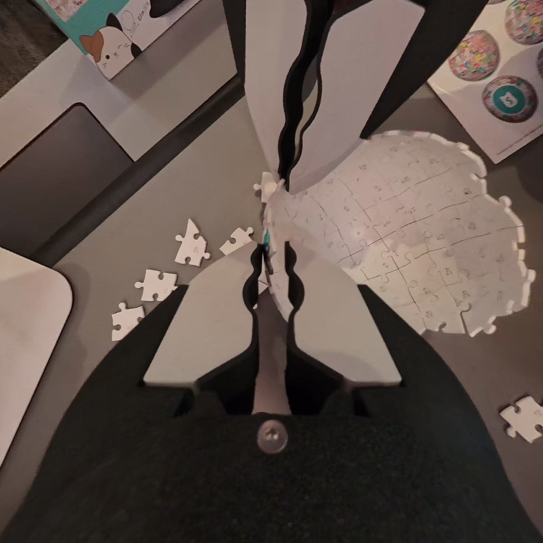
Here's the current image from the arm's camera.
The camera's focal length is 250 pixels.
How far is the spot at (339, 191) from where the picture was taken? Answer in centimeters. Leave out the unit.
18.1
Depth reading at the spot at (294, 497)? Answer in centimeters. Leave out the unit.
4.3
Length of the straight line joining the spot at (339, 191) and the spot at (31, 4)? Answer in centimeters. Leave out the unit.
168.6
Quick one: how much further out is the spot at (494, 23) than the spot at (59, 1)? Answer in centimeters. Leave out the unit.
2.9
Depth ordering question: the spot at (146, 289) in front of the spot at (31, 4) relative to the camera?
Yep.
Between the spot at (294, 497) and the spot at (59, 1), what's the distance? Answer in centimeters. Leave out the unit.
32.3
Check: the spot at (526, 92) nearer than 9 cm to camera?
Nope.
